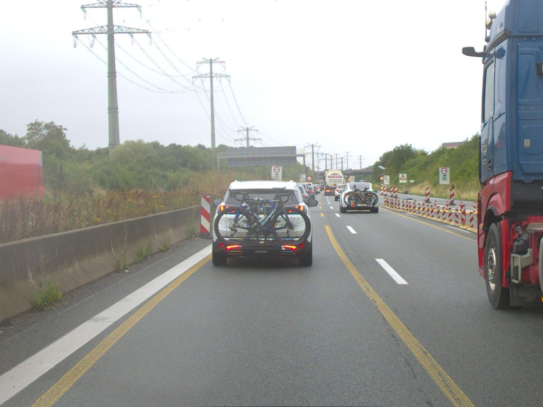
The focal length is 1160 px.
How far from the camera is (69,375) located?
9.26 m

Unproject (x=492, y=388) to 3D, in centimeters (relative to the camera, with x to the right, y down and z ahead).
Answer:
(167, 139, 877)

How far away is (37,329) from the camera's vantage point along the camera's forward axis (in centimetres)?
1214

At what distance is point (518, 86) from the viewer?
12889 millimetres

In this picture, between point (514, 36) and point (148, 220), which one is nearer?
point (514, 36)

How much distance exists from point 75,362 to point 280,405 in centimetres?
256

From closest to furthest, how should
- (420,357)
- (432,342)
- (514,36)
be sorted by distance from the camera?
(420,357) < (432,342) < (514,36)

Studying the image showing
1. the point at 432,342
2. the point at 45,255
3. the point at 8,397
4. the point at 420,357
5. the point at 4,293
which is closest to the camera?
the point at 8,397

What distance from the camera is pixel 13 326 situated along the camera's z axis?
11.9 meters

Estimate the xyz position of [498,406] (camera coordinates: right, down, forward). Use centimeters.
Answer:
(157, 139, 801)

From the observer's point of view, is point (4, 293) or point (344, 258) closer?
point (4, 293)

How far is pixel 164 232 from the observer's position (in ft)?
84.5

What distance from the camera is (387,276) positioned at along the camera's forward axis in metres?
19.1

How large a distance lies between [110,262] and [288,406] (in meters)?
10.9

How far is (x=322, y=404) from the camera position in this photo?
808 cm

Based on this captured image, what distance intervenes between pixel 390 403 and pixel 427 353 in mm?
2419

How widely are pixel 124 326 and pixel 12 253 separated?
159cm

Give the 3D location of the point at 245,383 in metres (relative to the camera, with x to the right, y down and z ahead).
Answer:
(-0.19, 1.37, 8.88)

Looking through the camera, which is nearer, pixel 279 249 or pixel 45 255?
pixel 45 255

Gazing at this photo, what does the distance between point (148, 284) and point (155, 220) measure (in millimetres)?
7327

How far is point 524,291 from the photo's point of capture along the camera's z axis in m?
12.8

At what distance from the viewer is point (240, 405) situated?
8092 mm

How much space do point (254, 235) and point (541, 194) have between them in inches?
305
